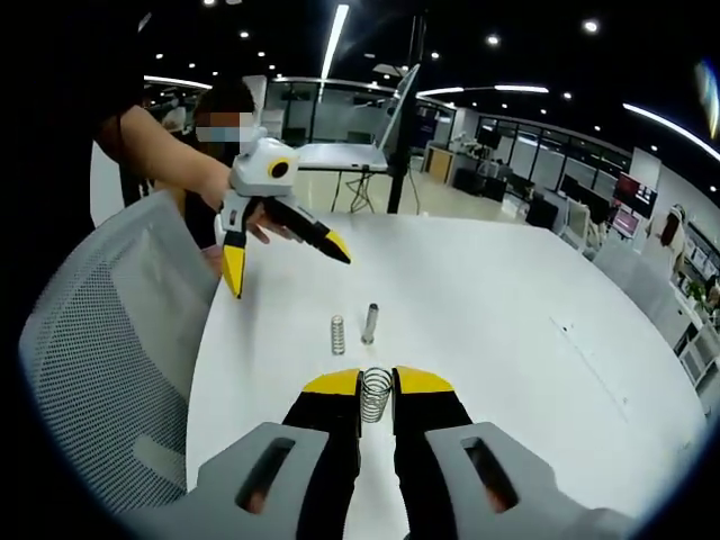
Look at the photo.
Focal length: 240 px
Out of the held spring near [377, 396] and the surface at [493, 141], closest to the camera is the held spring near [377, 396].
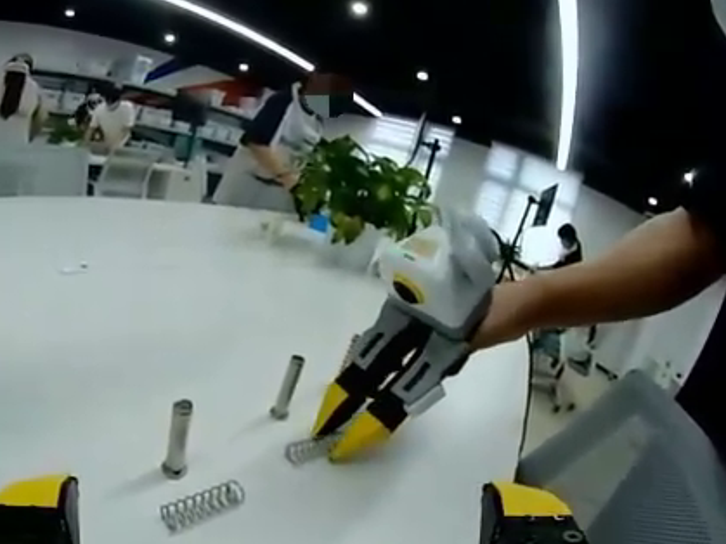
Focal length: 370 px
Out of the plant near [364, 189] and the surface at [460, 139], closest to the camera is the plant near [364, 189].
